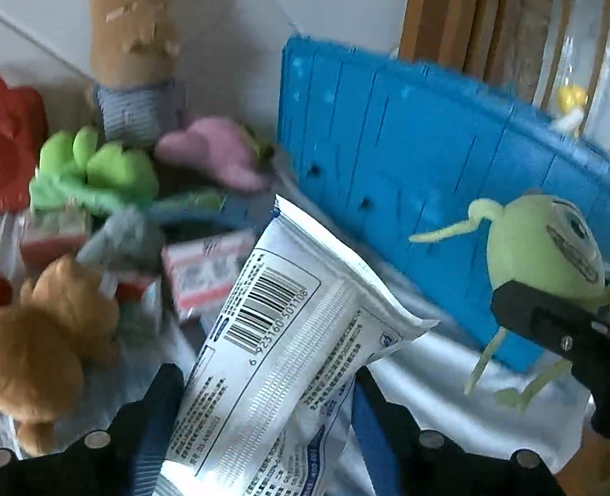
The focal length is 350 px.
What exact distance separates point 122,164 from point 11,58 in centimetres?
40.4

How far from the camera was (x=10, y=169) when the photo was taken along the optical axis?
0.433 metres

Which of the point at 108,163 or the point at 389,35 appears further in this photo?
the point at 389,35

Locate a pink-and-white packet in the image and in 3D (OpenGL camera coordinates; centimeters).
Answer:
(204,262), at (-10.7, -1.5, -36.6)

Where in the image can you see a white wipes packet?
(279, 353)

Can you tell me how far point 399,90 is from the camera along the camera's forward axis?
0.374 meters

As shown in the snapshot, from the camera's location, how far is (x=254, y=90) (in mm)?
789

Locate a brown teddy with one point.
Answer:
(34, 347)

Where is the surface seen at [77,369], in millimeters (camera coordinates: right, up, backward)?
(-201, -106, -250)

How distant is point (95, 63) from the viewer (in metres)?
0.453

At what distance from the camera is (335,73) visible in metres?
0.437

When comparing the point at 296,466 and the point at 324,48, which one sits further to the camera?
the point at 324,48

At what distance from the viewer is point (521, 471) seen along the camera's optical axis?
0.055 metres

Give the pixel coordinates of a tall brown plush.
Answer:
[134, 29]

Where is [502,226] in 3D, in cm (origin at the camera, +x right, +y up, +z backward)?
(8.3, 1.1, -12.9)

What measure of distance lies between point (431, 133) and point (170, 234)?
0.322m

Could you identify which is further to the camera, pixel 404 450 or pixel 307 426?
pixel 307 426

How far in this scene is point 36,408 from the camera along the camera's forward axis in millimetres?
202

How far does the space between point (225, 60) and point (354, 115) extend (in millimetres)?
438

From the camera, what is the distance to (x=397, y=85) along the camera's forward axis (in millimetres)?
373

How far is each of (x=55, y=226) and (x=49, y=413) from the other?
0.298m
